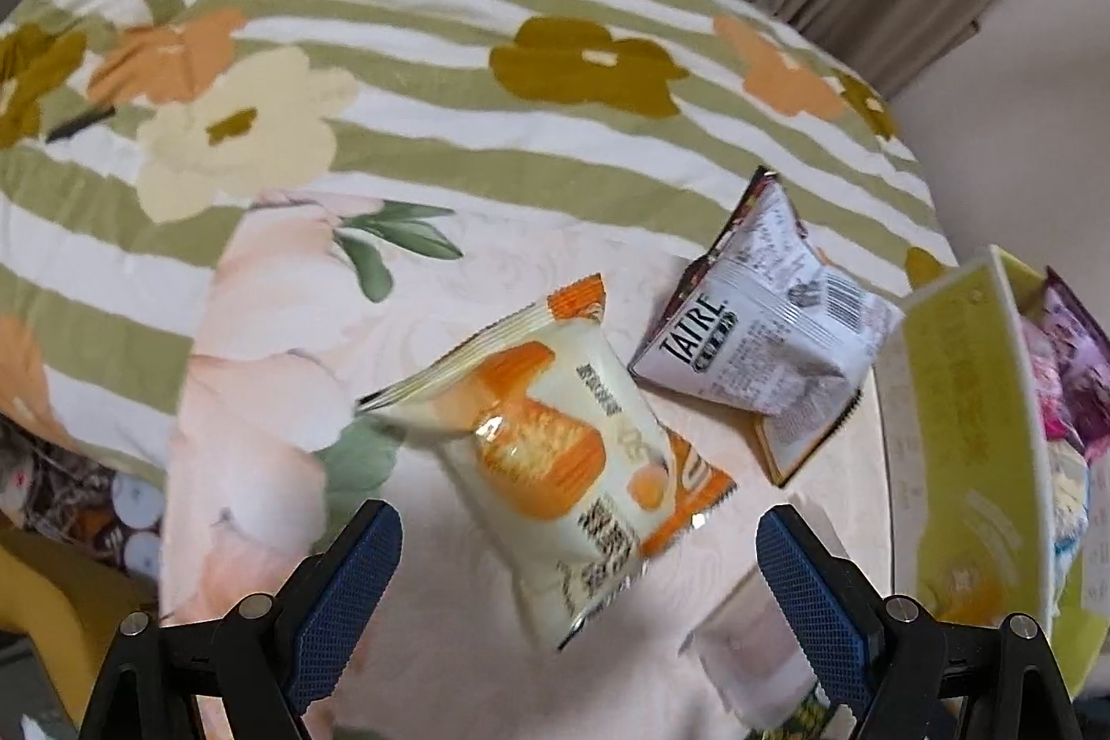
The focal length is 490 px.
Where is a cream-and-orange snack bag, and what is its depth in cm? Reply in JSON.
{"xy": [551, 447], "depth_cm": 15.1}
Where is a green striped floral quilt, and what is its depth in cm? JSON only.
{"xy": [346, 92], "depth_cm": 42.6}
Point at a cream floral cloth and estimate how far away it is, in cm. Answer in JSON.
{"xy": [283, 399], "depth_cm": 17.0}
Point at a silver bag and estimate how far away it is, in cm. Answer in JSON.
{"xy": [771, 336], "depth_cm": 18.9}
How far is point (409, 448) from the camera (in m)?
0.185
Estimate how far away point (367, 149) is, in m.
0.420
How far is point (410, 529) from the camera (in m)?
0.175
